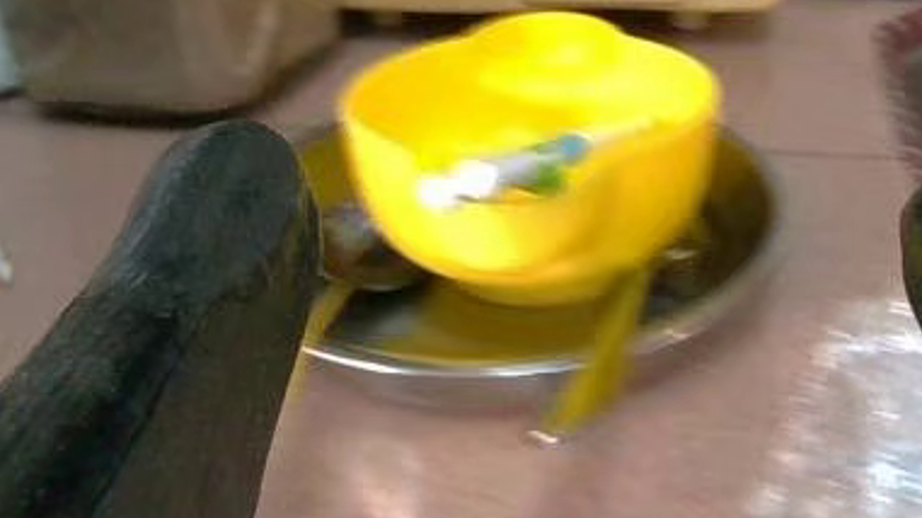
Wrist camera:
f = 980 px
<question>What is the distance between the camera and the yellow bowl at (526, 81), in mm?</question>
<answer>340 mm</answer>
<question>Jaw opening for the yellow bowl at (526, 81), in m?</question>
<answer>0.103 m</answer>
